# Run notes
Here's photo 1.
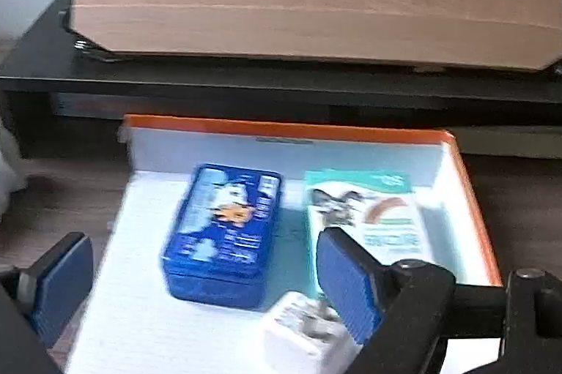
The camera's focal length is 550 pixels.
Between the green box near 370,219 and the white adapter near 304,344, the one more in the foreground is the white adapter.
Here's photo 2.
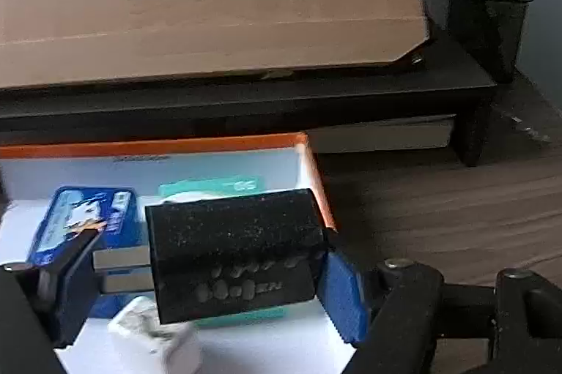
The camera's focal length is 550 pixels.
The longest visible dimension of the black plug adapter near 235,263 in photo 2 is 4 centimetres.
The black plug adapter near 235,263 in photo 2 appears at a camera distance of 11 centimetres.
